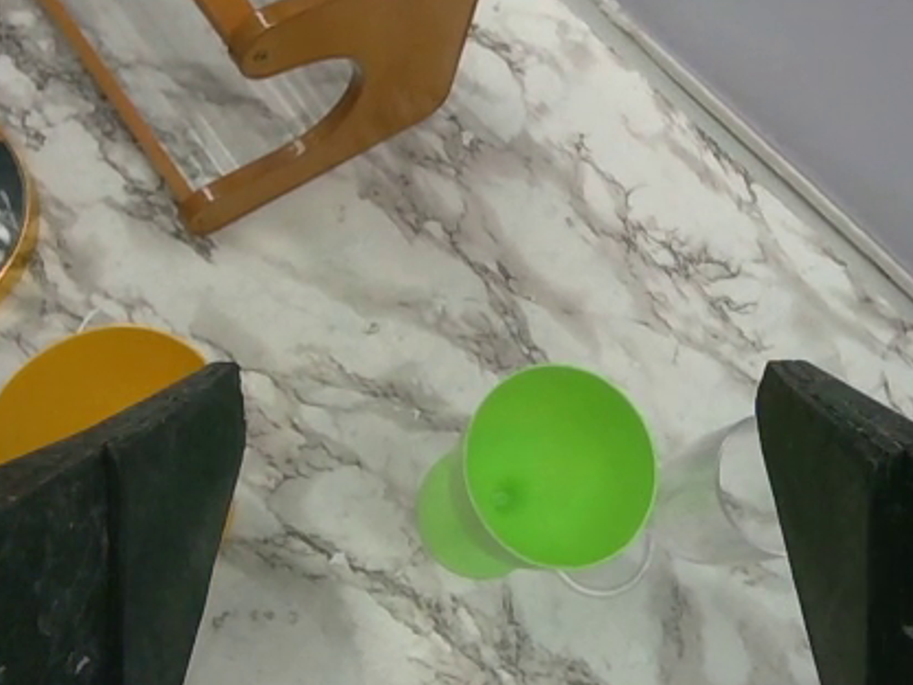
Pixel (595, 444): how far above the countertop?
~13.4 centimetres
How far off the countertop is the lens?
~50.6 centimetres
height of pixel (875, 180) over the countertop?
~3.8 centimetres
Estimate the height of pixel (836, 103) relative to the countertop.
~6.6 centimetres
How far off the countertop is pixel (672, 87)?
~0.0 centimetres
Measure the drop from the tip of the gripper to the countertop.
~36.5 centimetres
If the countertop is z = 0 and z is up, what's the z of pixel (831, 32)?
~10.8 centimetres
